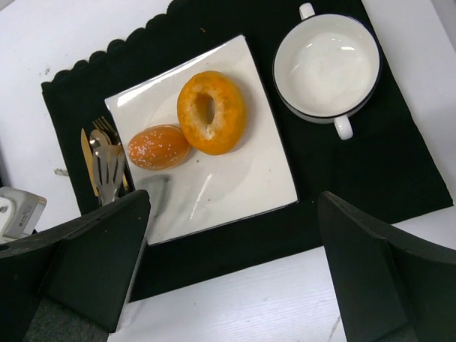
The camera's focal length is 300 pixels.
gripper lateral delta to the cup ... 99 mm to the right
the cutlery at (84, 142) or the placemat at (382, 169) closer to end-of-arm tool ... The placemat
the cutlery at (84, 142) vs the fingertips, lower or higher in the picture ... Higher
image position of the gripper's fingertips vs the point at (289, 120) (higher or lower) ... Lower
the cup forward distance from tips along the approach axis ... 212 mm
